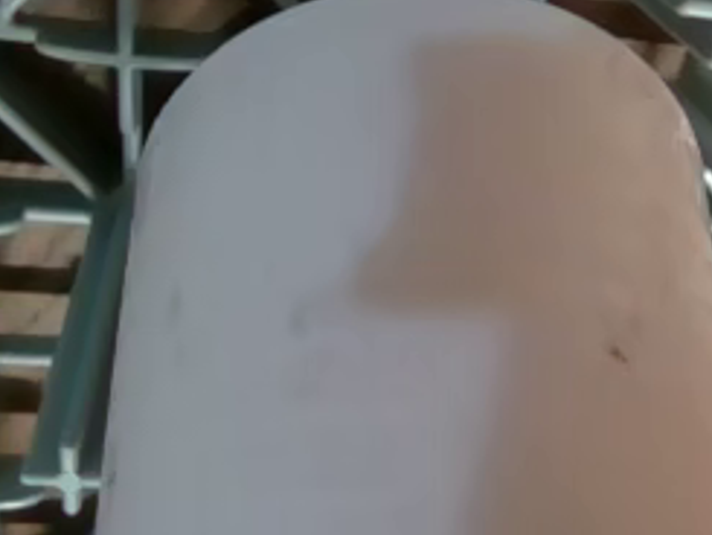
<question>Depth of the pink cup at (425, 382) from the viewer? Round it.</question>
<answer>8cm.</answer>
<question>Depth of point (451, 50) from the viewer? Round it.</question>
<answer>9cm.</answer>
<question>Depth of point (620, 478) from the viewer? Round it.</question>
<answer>8cm.</answer>
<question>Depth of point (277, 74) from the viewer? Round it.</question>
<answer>10cm.</answer>
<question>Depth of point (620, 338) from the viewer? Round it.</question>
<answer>8cm.</answer>
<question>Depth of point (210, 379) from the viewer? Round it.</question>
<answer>8cm.</answer>
